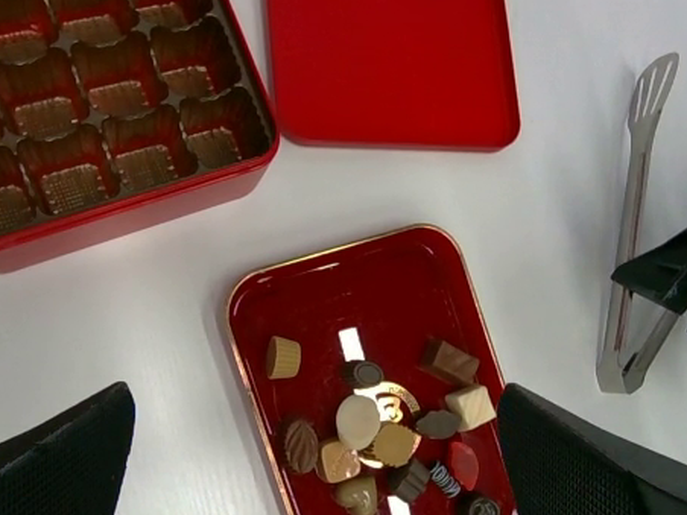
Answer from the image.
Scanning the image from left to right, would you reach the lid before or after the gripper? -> After.
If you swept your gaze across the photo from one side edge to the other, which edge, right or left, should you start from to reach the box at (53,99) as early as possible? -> Left.
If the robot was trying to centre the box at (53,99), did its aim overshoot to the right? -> Yes.
